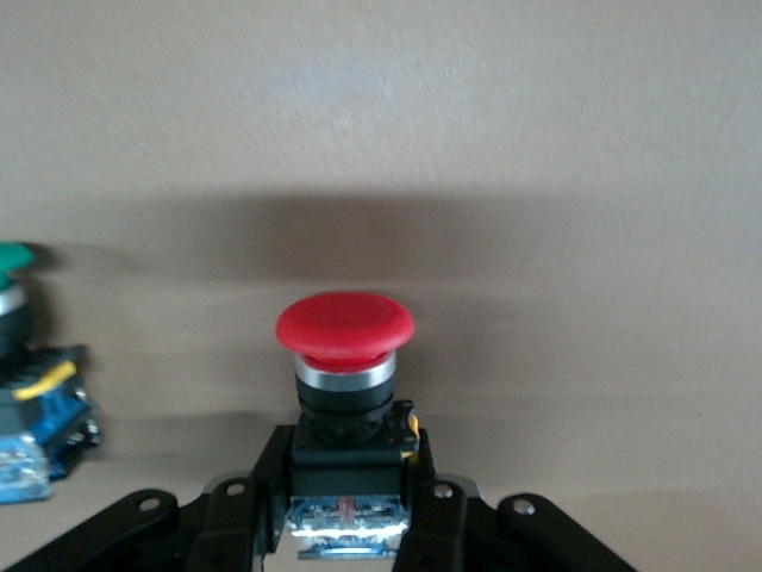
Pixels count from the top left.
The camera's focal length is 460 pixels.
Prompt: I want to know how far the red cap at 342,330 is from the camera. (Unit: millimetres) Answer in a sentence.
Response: Its depth is about 127 millimetres.

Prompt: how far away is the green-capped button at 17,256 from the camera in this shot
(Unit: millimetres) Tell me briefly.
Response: Close to 138 millimetres.

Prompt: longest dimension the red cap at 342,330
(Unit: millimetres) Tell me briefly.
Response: Around 39 millimetres, longest side.

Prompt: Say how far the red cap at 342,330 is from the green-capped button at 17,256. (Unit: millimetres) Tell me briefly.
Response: Looks like 102 millimetres.

